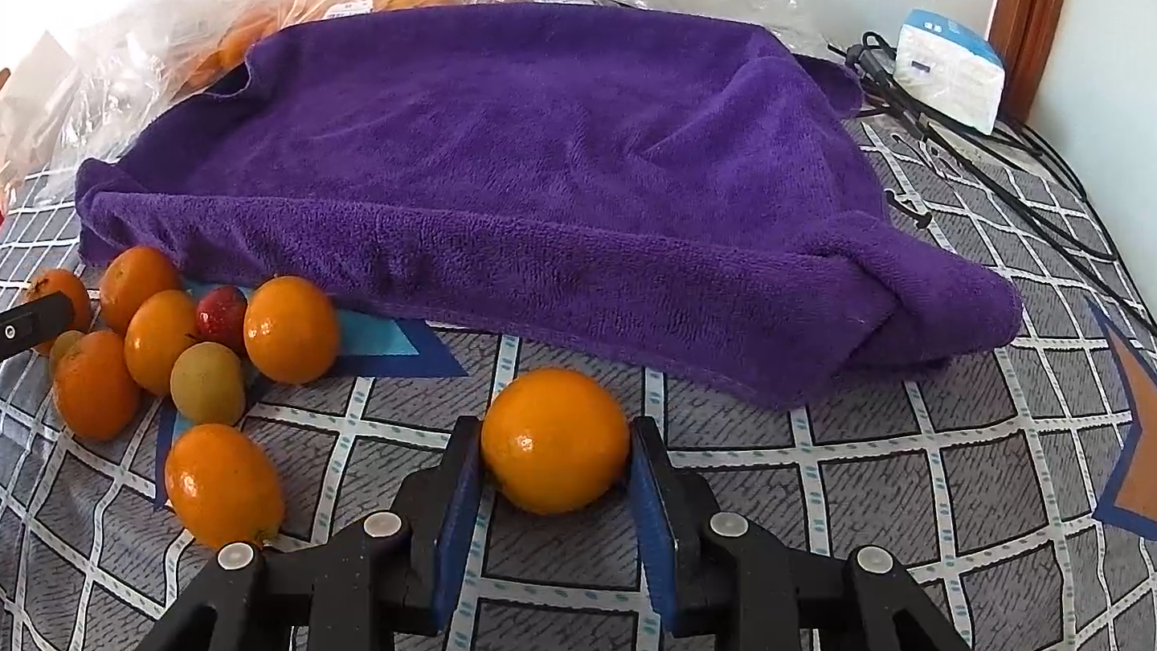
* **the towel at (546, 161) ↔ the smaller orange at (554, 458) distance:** 133 mm.
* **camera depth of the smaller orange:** 98 mm.
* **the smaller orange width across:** 32 mm.
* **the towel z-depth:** 196 mm.
